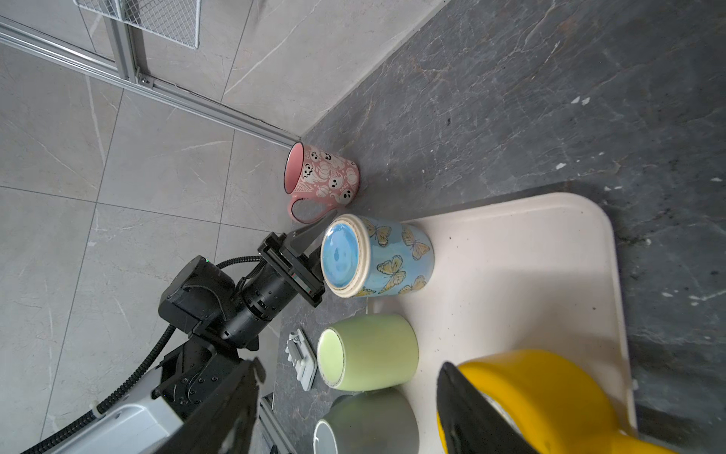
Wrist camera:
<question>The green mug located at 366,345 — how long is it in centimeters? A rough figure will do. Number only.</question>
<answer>12</answer>
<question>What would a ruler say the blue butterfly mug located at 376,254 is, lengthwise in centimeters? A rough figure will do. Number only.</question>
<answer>13</answer>
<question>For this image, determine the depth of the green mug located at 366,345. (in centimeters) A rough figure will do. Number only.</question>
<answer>28</answer>
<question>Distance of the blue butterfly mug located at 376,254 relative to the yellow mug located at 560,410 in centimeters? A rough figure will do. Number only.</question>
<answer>17</answer>
